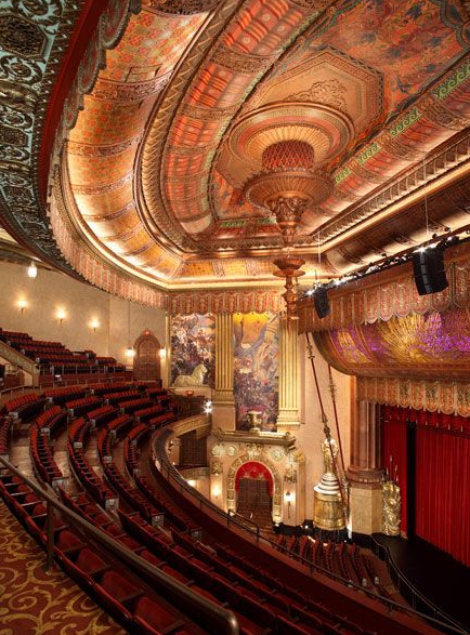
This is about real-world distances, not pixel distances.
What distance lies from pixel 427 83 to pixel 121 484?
250 inches

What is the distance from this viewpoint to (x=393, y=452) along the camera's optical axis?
10.7 metres

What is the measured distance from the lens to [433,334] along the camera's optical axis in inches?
281

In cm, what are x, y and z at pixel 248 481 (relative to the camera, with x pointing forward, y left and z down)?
(1207, -36, 444)

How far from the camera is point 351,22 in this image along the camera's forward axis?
478 cm

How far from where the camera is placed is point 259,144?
7037 millimetres

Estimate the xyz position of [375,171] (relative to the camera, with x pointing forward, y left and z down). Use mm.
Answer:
(7555, -2363, -2464)

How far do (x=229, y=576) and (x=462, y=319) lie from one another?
15.4 ft

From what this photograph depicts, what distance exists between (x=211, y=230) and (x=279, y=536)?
749cm

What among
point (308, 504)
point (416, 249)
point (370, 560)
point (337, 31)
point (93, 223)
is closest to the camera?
point (337, 31)

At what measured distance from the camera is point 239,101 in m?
5.50

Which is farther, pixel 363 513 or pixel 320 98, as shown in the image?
pixel 363 513

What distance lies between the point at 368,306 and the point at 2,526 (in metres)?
6.07

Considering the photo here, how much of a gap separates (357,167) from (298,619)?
6521 mm

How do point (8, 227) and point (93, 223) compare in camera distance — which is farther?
point (93, 223)

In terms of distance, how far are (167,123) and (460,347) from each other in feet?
17.2

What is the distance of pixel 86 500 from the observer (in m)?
4.42

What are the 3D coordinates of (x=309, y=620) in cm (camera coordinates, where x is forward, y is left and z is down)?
(386, -64, 261)

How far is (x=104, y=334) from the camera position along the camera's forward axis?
1818cm

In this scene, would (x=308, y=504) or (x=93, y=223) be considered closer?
(x=93, y=223)

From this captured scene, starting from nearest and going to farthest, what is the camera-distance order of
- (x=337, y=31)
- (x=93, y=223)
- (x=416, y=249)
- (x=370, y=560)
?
(x=337, y=31) → (x=416, y=249) → (x=93, y=223) → (x=370, y=560)

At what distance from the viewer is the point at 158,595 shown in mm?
2942

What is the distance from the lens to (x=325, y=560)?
28.3ft
